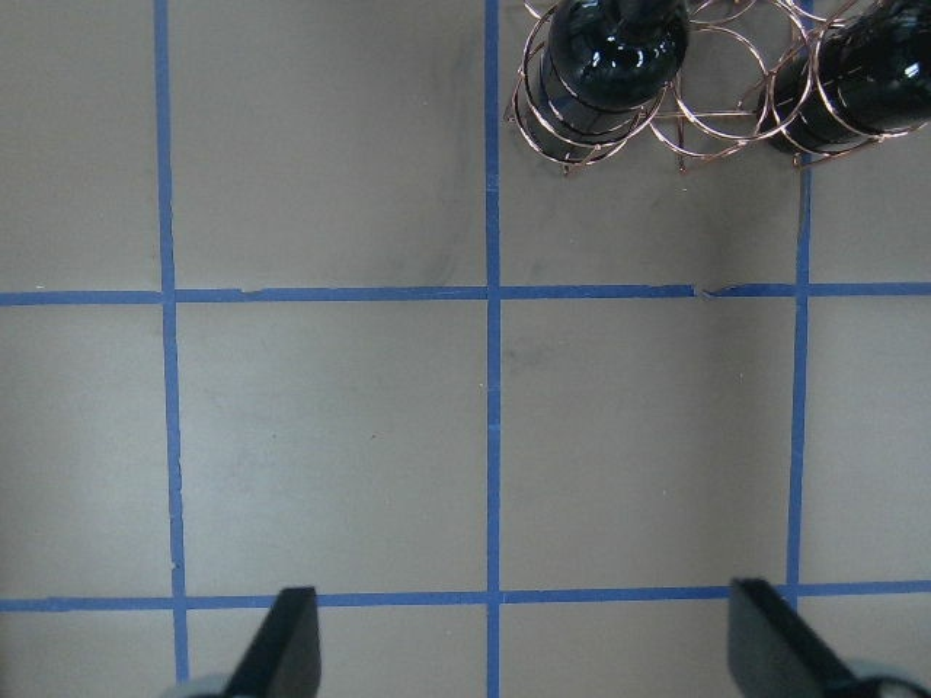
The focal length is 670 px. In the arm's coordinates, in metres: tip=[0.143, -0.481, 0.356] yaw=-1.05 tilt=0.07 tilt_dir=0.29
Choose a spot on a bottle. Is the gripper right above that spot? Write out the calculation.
Bottle: at (874, 61)
Where the gripper would land: (478, 413)
Offset right in the picture ≈ 0.210 m
Offset up in the picture ≈ 0.203 m
Picture right, in the arm's axes = (cos(yaw), sin(yaw)) = (cos(-1.05), sin(-1.05)) = (0.498, -0.867)
Picture up, in the arm's axes = (-sin(yaw), cos(yaw)) = (0.867, 0.498)
Move = offset right · picture right + offset up · picture up = 0.210 · (0.498, -0.867) + 0.203 · (0.867, 0.498) = (0.281, -0.081) m
New position = tip + move = (0.143, -0.481) + (0.281, -0.081) = (0.424, -0.562) m
Length of the move = √(0.281² + (-0.081)²) = 0.292 m
Lined up (within 0.02 m)? 0.292 ≥ 0.02, so no
